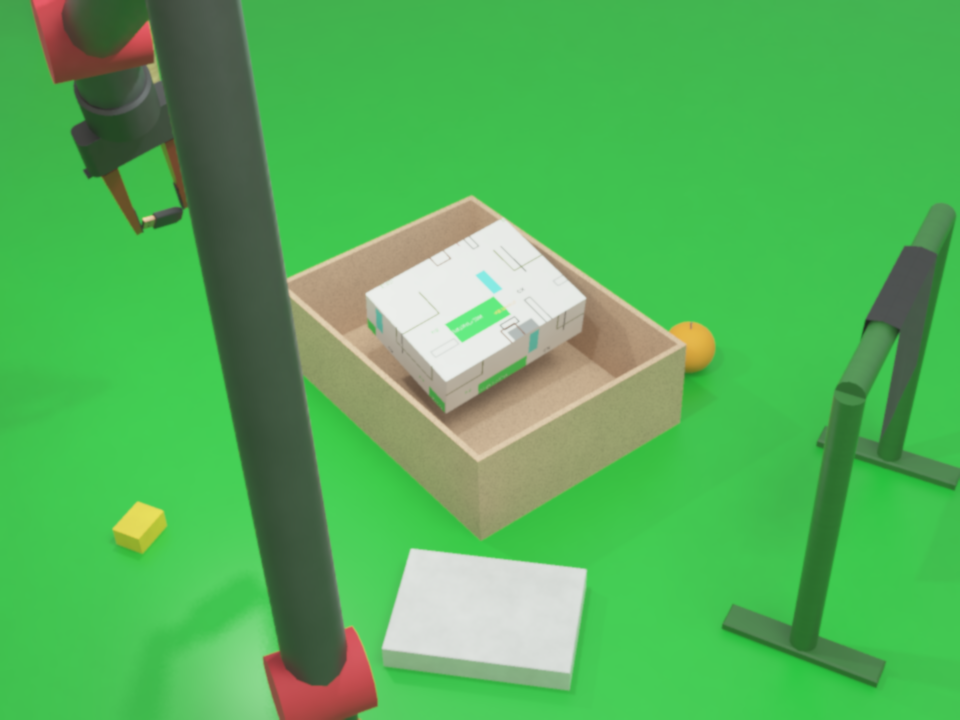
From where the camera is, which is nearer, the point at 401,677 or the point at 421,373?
the point at 401,677

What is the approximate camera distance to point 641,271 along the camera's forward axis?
1.902 meters

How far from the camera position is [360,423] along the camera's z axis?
65.74 inches

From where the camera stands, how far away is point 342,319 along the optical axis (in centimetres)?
179.4

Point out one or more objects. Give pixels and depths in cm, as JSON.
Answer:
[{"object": "block", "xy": [139, 527], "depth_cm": 152.9}, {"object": "box", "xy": [486, 619], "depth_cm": 141.2}]

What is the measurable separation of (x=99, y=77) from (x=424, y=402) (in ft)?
2.215

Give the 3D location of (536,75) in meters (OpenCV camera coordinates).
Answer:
(0.094, -0.472, 2.327)

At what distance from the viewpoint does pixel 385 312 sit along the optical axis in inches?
63.60

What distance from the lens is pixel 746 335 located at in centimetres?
179.1

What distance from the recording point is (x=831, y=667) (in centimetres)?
138.1

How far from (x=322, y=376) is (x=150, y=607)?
368mm

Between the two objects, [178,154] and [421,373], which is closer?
[178,154]

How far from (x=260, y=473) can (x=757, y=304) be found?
0.966 meters

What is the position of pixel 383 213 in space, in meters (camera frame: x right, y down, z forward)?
(-0.139, -0.212, 2.026)

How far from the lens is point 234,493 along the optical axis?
159.8cm

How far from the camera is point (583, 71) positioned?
2.333 meters

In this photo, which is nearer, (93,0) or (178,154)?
(178,154)

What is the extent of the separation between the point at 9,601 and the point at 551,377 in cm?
67.8
